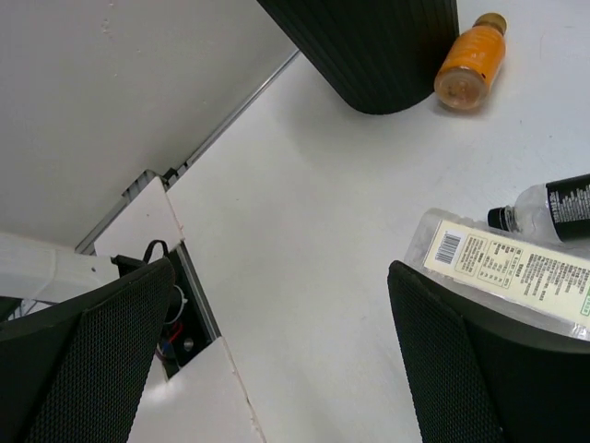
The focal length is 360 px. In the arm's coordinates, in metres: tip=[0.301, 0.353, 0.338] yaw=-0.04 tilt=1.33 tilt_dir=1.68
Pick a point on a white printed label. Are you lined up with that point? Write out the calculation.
White printed label: pixel (548, 281)
Going straight down, the gripper lands at: (434, 340)
Gap right in the image ~ 0.111 m
Gap up in the image ~ 0.034 m
Image right, in the arm's axes = (cos(yaw), sin(yaw)) = (cos(-0.04), sin(-0.04)) = (0.999, -0.040)
Image up, in the arm's axes = (-sin(yaw), cos(yaw)) = (0.040, 0.999)
Move = gap right * image right + gap up * image up = 0.111 * (0.999, -0.040) + 0.034 * (0.040, 0.999) = (0.112, 0.030) m
Goal = tip + move = (0.301, 0.353) + (0.112, 0.030) = (0.413, 0.383) m
Length of the move = sqrt(0.112**2 + 0.030**2) = 0.116 m
Lined up (within 0.02 m)? 0.116 >= 0.02, so no
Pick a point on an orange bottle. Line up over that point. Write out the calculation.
Orange bottle: pixel (464, 80)
Going straight down, the gripper lands at: (434, 340)
Gap right in the image ~ 0.084 m
Gap up in the image ~ 0.277 m
Image right, in the arm's axes = (cos(yaw), sin(yaw)) = (cos(-0.04), sin(-0.04)) = (0.999, -0.040)
Image up, in the arm's axes = (-sin(yaw), cos(yaw)) = (0.040, 0.999)
Move = gap right * image right + gap up * image up = 0.084 * (0.999, -0.040) + 0.277 * (0.040, 0.999) = (0.095, 0.273) m
Goal = tip + move = (0.301, 0.353) + (0.095, 0.273) = (0.396, 0.626) m
Length of the move = sqrt(0.095**2 + 0.273**2) = 0.289 m
Lined up before moving (within 0.02 m)? 0.289 >= 0.02, so no
